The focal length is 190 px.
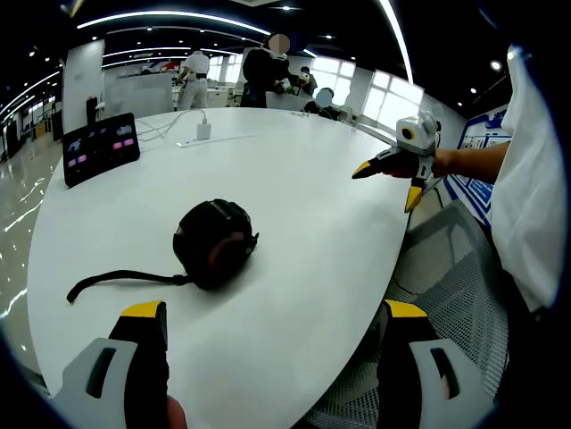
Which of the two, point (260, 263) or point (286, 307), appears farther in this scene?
point (260, 263)

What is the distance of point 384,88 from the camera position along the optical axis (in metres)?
3.608

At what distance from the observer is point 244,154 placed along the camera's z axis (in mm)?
497

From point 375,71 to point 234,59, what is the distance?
4386mm

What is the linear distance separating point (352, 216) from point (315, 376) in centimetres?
30.9

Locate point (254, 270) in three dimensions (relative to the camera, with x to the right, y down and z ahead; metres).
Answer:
(-0.032, 0.067, 0.228)

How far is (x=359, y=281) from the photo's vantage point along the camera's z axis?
0.812 feet

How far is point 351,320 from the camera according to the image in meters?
0.197

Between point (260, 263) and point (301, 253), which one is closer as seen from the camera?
point (260, 263)

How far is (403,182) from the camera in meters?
0.694

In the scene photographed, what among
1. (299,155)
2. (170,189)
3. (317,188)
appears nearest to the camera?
(170,189)

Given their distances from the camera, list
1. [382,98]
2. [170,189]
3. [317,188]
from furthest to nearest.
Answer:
1. [382,98]
2. [317,188]
3. [170,189]

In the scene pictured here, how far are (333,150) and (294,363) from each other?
0.758 metres

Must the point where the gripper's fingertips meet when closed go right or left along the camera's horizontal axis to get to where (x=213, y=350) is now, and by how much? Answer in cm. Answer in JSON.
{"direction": "left", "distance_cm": 6.8}

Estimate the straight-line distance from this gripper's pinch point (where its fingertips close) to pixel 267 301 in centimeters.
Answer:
9.3

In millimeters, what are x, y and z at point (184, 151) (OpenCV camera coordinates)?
(-262, -179, 445)

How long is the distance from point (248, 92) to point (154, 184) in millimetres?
1477

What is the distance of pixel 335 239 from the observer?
1.009 ft

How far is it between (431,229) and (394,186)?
1.130 feet

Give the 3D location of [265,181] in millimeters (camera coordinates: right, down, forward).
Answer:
(-32, -76, 401)

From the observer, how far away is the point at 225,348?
14.6 cm

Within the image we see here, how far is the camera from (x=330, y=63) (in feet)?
13.338

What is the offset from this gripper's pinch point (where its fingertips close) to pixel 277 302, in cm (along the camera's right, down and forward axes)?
(-0.6, 3.9, 8.5)

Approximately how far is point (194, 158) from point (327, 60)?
604.6 centimetres

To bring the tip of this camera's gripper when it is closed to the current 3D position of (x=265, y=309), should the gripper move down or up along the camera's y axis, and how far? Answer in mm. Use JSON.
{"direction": "down", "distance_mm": 44}

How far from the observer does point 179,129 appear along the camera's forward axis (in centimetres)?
59.1

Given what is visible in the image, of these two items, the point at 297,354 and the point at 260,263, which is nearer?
the point at 297,354
